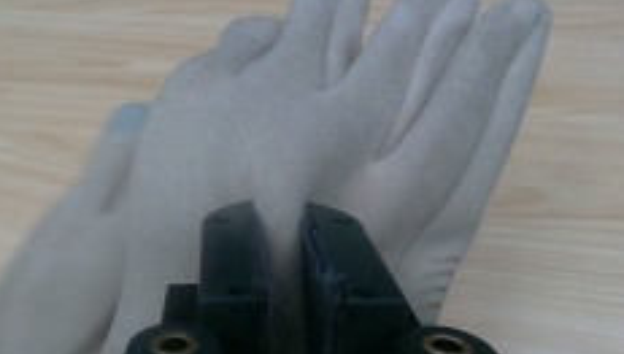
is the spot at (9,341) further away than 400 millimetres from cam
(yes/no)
No.
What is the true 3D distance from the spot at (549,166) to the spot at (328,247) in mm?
Estimated: 194 millimetres.
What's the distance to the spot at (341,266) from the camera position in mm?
84 millimetres.
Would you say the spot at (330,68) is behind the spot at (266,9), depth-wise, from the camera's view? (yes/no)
No.
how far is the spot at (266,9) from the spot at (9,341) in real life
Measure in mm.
About 227 millimetres, straight-line.
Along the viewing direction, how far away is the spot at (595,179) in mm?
About 255 millimetres.
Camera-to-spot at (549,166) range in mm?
About 260 millimetres.
